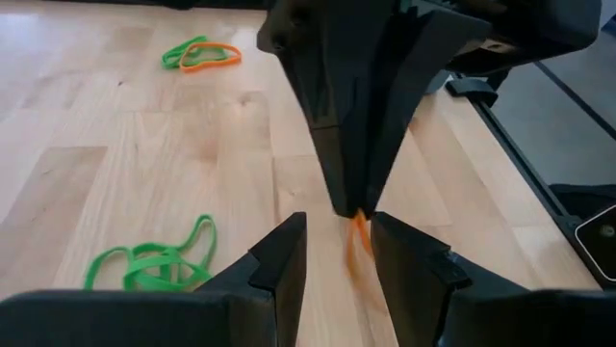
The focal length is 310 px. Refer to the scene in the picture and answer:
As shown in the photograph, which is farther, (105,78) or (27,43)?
(27,43)

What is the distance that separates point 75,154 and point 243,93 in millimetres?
159

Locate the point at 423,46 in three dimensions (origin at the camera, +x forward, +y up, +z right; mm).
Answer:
(103, 43, 37)

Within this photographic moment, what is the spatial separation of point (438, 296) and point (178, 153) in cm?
25.2

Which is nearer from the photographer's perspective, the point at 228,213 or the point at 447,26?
the point at 447,26

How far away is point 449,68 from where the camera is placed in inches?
6.58

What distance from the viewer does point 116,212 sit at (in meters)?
0.225

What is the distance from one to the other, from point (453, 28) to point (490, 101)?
32.5 centimetres

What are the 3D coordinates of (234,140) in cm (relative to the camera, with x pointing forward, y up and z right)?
(28.4, 3.3, -6.9)

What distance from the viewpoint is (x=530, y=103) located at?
6.011 ft

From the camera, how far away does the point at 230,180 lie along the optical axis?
25.4 cm

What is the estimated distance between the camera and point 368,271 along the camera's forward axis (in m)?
0.215

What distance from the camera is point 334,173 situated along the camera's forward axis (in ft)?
0.384

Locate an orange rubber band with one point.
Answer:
[358,224]

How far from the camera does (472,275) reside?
63 millimetres

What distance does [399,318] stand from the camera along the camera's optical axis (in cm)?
8.2

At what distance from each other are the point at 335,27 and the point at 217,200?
0.179m

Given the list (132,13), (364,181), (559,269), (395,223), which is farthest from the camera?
(132,13)
